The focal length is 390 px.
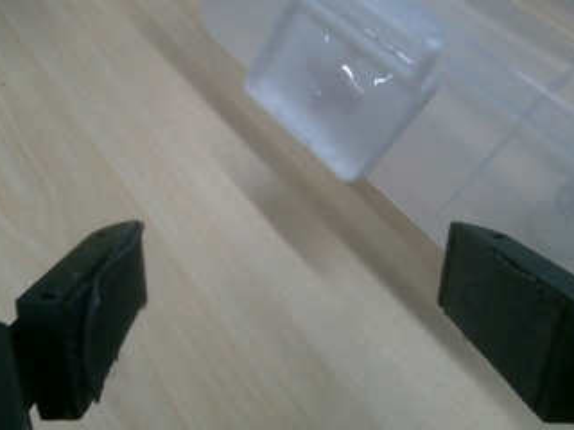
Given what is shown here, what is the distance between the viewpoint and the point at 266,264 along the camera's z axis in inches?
7.50

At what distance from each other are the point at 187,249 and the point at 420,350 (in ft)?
0.386

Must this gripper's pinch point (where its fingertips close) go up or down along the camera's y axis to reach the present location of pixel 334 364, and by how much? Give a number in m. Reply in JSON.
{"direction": "down", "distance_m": 0.059}

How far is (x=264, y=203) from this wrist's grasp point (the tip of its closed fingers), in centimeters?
9.3

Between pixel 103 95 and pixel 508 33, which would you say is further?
pixel 508 33

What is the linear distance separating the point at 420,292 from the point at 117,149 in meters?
0.176

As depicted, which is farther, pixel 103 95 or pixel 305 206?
pixel 103 95

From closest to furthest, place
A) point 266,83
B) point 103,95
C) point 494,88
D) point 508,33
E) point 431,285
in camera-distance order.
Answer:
1. point 266,83
2. point 431,285
3. point 103,95
4. point 494,88
5. point 508,33

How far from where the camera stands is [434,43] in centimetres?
12.1

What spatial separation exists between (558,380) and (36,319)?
88 mm

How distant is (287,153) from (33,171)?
0.141m

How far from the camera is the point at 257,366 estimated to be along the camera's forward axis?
17.0cm

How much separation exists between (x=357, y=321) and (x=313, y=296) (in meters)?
0.023

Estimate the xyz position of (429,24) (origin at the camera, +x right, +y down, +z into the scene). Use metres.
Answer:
(0.096, -0.129, 0.271)

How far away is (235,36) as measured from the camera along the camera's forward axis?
23.8cm

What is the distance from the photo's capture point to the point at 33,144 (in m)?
0.210

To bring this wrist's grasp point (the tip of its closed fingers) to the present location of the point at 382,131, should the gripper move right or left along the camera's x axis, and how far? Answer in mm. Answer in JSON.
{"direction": "right", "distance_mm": 34}

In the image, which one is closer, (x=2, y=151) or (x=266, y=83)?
(x=266, y=83)

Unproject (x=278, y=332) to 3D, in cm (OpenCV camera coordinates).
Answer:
(-0.4, 5.3, 17.7)

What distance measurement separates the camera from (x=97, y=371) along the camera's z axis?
69mm

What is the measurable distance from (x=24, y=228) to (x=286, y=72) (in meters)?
0.152

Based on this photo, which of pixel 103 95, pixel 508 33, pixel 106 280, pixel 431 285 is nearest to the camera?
pixel 106 280

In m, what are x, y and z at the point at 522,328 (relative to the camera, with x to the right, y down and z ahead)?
(0.044, 0.021, 0.077)

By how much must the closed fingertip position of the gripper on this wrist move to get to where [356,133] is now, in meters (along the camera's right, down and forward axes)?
(0.026, -0.037, 0.037)

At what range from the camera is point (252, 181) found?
210 mm

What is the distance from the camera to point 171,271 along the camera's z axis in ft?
0.608

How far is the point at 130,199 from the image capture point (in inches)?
7.85
